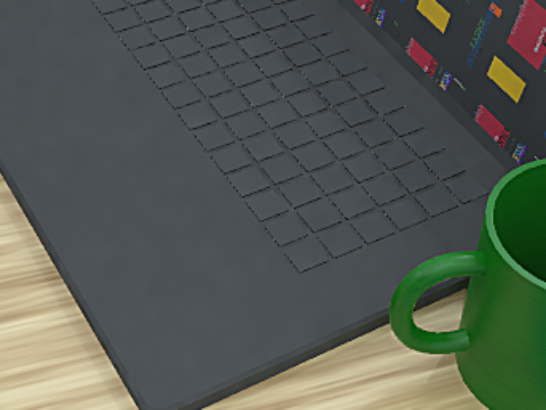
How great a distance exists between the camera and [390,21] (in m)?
0.625

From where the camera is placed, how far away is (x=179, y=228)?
0.532m

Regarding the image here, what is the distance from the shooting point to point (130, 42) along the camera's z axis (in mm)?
632

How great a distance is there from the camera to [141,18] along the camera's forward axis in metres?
0.650

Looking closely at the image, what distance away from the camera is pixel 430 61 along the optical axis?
0.601 meters

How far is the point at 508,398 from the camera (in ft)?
1.508

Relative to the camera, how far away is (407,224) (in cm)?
53.5

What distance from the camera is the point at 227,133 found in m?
0.579

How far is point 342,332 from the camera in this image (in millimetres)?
490
